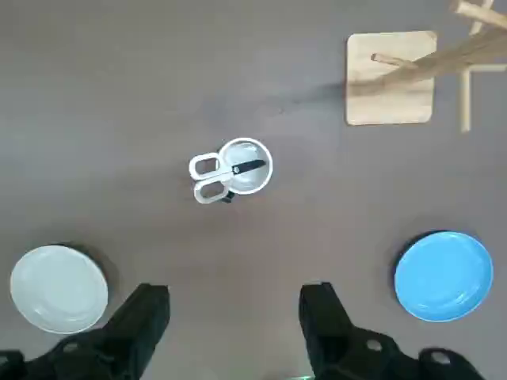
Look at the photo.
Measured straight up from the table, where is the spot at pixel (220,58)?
~0.0 centimetres
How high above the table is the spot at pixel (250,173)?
~1.7 centimetres
